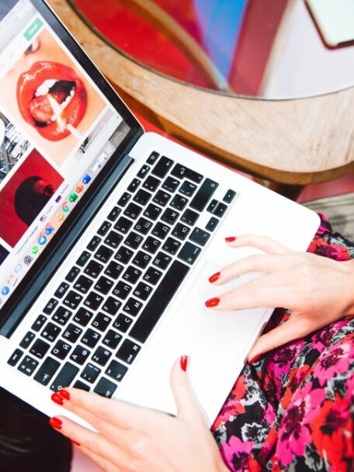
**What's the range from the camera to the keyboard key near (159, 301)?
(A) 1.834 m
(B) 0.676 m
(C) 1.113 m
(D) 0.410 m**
(B) 0.676 m

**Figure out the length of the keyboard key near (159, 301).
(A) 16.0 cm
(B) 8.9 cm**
(B) 8.9 cm

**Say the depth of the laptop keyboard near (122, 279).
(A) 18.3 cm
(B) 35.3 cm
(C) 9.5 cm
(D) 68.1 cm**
(D) 68.1 cm

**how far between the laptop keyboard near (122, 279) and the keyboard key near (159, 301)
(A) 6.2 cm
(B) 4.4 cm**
(B) 4.4 cm

